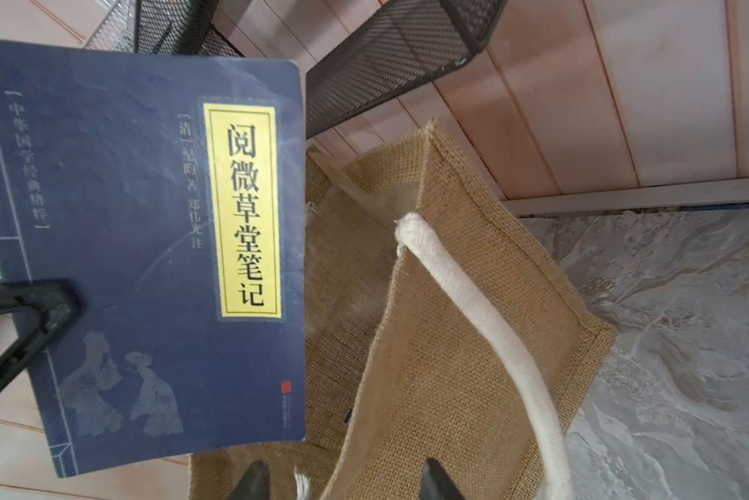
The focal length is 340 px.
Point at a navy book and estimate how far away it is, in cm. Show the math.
Position in the image: (134, 241)
Edge pixels: (123, 54), (125, 464)
Size in pixels = √((125 - 123)² + (464 - 54)²) = 410 px
Actual size ≈ 16.6 cm
Depth = focal length · actual size / size in pixels = 340 · 16.6 / 410 = 13.8 cm
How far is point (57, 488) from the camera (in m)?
0.47
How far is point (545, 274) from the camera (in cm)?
23.4
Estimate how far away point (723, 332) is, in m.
0.23
